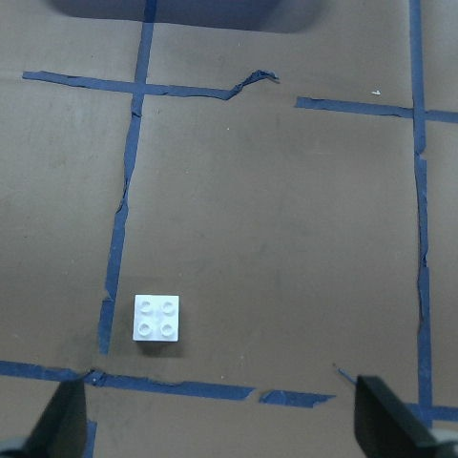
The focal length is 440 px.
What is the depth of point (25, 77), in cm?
38.3
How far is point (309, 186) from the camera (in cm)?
35.9
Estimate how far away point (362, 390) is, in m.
0.140
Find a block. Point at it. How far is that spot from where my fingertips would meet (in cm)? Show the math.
Where the fingertips would meet: pixel (218, 391), depth ≈ 16.0 cm
Block: pixel (156, 312), depth ≈ 31.4 cm
Forward = object depth - fingertip depth = 31.4 - 16.0 = 15.4 cm
Right of the fingertips ≈ -3.4 cm
Down from the fingertips ≈ 0.2 cm
Distance = √(forward² + right² + down²) = √(15.4² + (-3.4)² + 0.2²) = 15.8 cm
